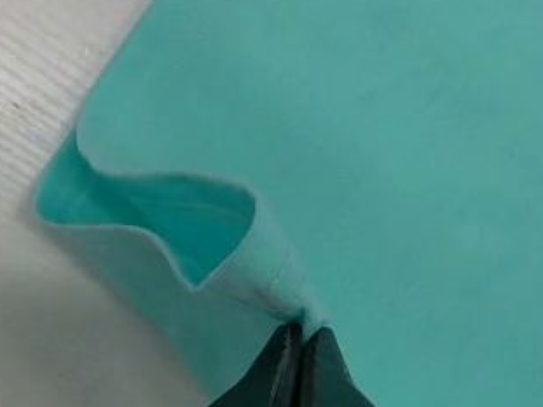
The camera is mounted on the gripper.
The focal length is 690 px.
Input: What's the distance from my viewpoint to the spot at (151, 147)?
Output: 228 millimetres
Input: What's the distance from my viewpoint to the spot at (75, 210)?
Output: 219 millimetres
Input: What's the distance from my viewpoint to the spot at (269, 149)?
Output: 245 millimetres
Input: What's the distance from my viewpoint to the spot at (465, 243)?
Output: 284 millimetres
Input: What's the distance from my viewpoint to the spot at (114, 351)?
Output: 226 millimetres
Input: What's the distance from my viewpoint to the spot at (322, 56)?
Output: 252 millimetres
